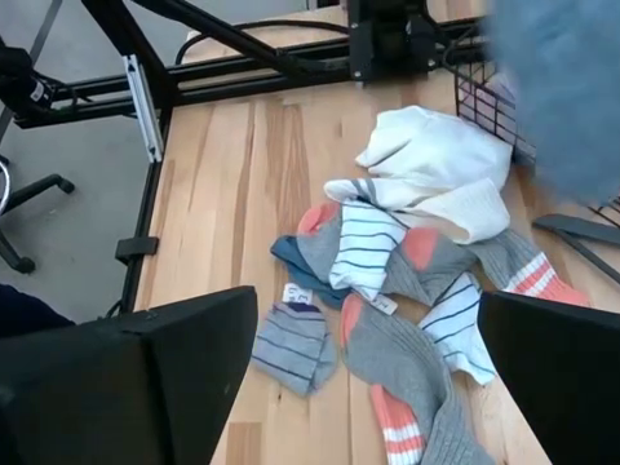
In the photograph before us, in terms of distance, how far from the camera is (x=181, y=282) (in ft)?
1.797

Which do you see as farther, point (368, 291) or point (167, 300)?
point (167, 300)

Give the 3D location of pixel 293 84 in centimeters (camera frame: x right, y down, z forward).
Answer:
(-2.4, -23.0, 65.5)

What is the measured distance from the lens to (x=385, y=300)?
0.459 metres

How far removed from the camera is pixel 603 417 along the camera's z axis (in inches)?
2.69

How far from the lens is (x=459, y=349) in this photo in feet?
1.368

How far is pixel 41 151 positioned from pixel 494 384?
6.945 feet

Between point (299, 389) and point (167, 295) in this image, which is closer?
point (299, 389)

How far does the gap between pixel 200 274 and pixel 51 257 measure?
4.549 feet

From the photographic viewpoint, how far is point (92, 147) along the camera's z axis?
6.135ft

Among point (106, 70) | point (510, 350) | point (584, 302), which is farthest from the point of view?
point (106, 70)

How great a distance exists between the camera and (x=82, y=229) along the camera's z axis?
167.2cm

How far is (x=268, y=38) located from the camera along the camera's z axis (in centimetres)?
72.0

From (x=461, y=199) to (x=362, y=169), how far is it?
0.155 m

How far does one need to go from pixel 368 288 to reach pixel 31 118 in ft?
2.161

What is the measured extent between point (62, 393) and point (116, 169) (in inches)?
75.32

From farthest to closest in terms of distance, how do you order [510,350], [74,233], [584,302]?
[74,233], [584,302], [510,350]

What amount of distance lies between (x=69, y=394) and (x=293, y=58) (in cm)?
64.0

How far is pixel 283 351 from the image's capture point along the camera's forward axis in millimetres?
455

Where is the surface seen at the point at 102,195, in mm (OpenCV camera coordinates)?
(-835, -149, 1730)

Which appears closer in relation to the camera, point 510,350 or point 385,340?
point 510,350

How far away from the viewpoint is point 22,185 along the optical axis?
73.11 inches

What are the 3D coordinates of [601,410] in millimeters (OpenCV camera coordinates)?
(50, 30, 69)
